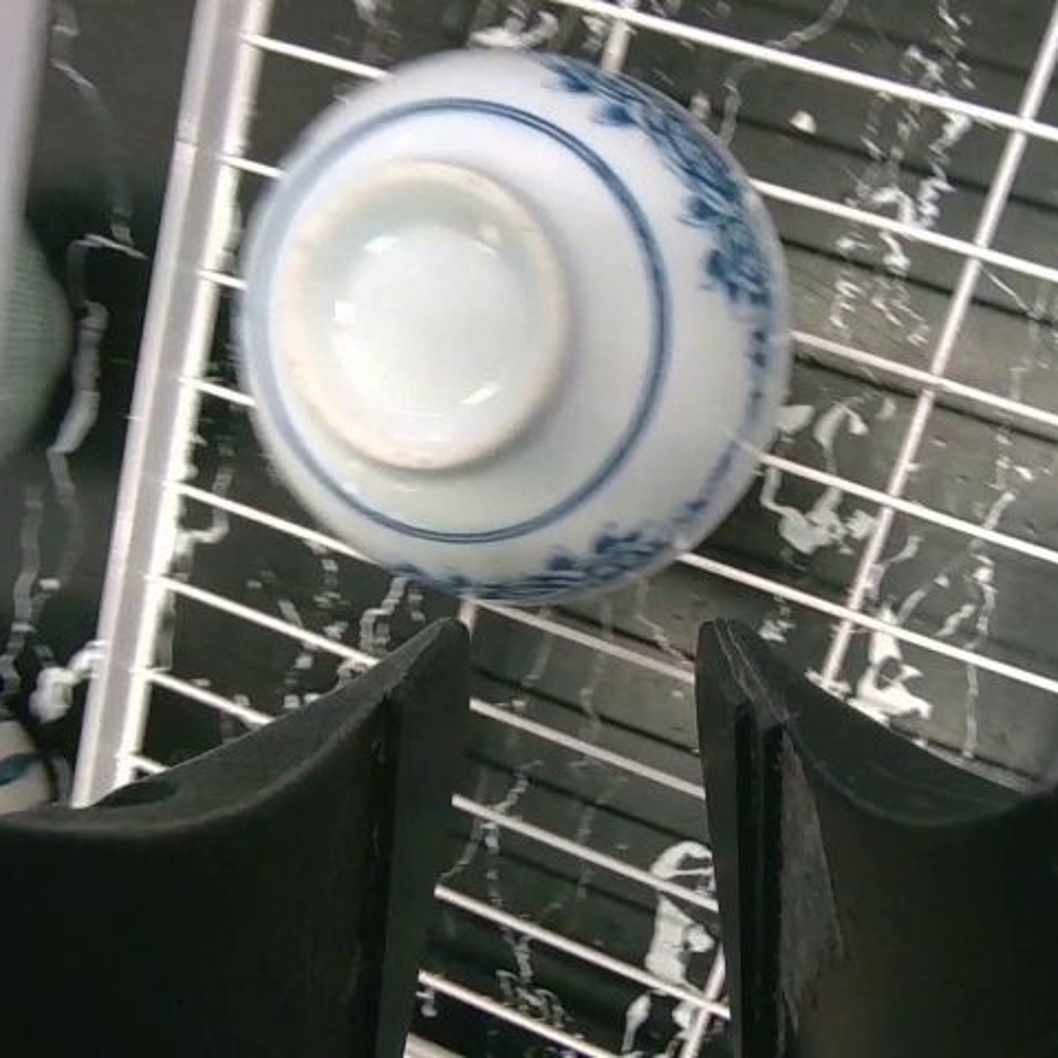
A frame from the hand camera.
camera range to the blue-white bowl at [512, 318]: 14 cm
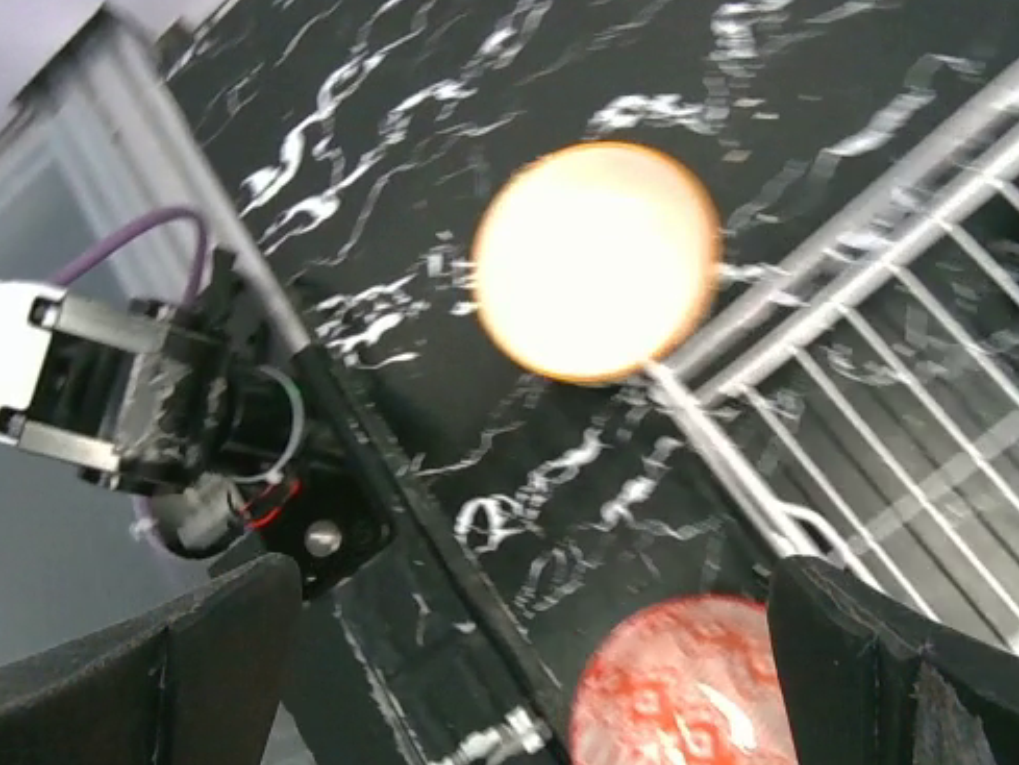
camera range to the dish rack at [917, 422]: 37 cm
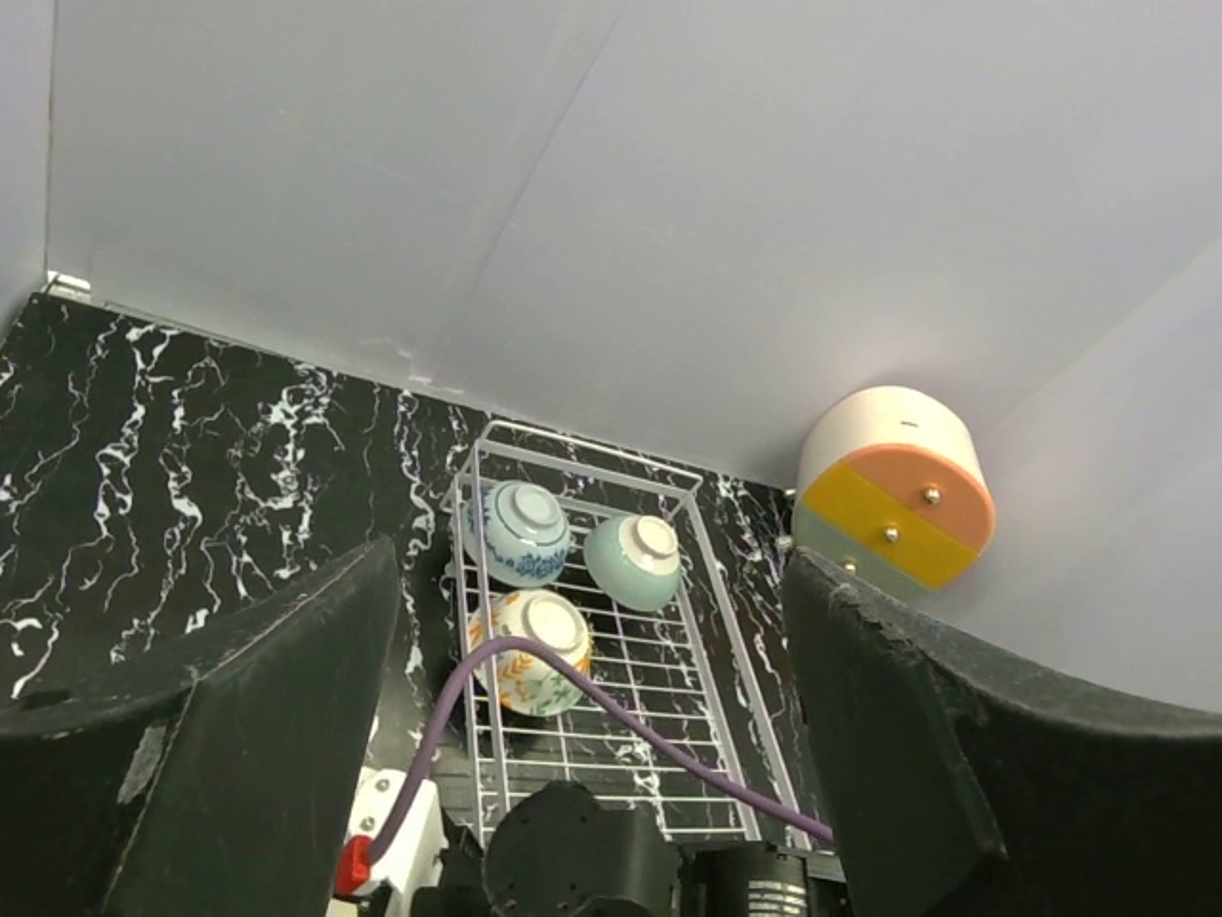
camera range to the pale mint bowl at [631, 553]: 76 cm
